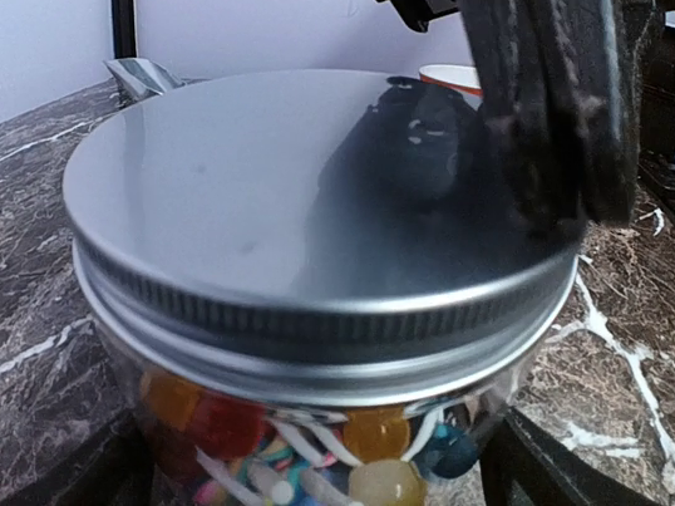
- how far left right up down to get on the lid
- 0.2 centimetres left / 6.3 centimetres up
